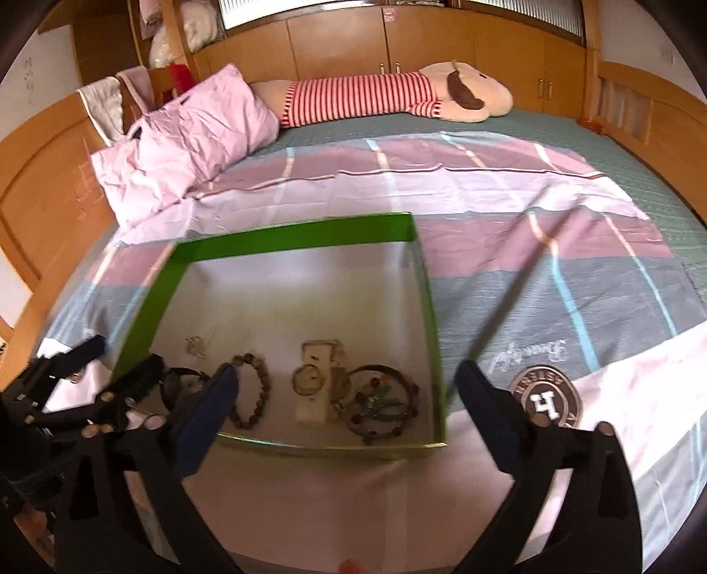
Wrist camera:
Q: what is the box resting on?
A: it's resting on a bed with a striped sheet in pink, grey and white.
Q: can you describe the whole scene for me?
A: a shallow box with a green rim sits on a bed, holding a watch, some bracelets and other small jewelry. behind it are a pink pillow and a long plush dog in red and white stripes, with wooden cabinets at the back. dark gripper jaws reach in from the bottom of the view.
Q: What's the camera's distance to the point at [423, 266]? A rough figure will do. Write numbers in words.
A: Two hundred one millimetres.
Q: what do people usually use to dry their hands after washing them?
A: a towel
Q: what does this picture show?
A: it shows a gripper's view of an open box of jewelry on a bed, with a pillow and a plush dog behind it.
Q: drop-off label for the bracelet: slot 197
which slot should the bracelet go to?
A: the bracelet should go to slot 197.
